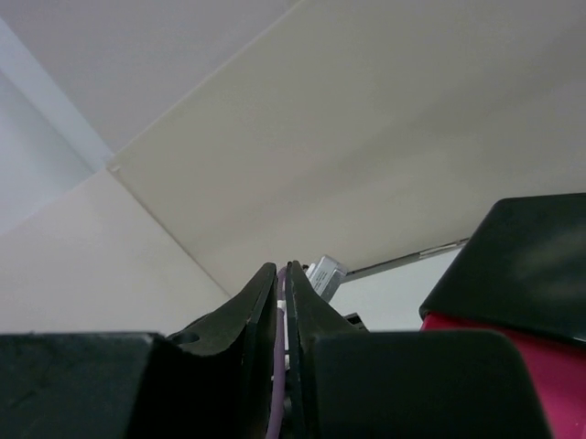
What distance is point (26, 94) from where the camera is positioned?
3.063 feet

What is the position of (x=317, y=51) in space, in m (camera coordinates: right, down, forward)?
(0.041, -0.309, 0.652)

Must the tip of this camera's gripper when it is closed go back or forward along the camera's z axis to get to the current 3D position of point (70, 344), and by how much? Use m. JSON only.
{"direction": "back", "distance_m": 0.116}

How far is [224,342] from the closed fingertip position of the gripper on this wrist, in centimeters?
7.9

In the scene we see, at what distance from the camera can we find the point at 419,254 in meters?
0.804

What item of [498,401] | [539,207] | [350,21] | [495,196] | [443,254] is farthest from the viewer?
[443,254]

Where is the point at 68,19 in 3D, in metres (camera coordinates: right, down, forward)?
(-0.524, -0.469, 0.827)

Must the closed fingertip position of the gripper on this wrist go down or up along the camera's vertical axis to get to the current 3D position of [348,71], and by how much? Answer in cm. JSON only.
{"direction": "up", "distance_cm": 29.2}

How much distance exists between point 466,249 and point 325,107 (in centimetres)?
39.9

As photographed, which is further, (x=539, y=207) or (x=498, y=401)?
(x=539, y=207)

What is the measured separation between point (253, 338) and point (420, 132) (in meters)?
0.670

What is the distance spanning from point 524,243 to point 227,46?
0.651 meters

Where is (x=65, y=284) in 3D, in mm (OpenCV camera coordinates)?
(-513, 141, 802)

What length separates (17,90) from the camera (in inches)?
36.28

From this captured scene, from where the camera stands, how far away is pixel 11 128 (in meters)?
0.877

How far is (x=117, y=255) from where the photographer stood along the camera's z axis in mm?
916

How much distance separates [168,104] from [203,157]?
15.1 cm

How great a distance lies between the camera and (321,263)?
0.934 ft

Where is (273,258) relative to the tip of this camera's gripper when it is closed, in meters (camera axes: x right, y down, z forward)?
(-0.053, 0.078, 0.829)

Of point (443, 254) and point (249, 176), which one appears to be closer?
point (443, 254)

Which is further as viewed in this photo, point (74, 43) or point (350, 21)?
point (74, 43)

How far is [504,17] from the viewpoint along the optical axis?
537 mm

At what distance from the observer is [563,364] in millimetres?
310

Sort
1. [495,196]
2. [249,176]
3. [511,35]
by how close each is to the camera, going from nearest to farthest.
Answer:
[511,35], [495,196], [249,176]

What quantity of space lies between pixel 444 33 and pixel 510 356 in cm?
66.2

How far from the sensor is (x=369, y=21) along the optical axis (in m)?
0.599

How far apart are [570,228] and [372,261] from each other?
21.00 inches
